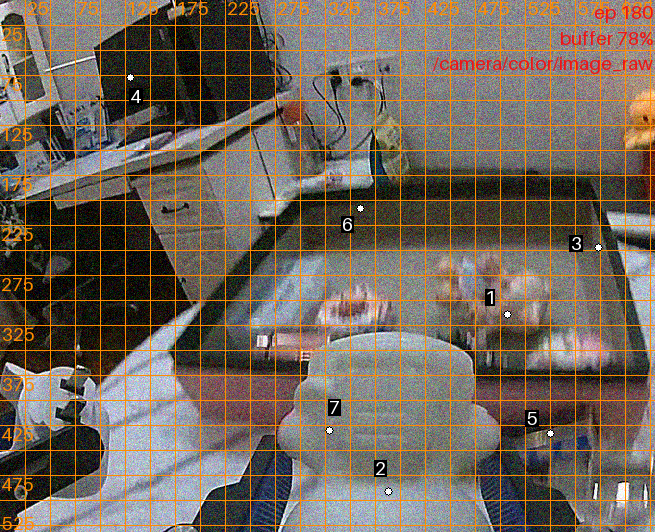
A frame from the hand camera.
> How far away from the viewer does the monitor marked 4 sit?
160.8 cm
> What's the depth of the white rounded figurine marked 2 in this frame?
7.9 cm
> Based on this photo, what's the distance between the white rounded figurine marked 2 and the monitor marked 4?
189.8 cm
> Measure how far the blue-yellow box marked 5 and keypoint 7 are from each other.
14.9 cm
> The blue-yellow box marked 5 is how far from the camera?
18.9 cm
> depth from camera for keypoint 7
9.1 cm
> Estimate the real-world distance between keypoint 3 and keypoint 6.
22.0 cm
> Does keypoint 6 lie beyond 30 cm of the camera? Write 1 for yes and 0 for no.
1
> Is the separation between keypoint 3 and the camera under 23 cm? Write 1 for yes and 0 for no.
0
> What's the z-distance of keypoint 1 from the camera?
27.3 cm
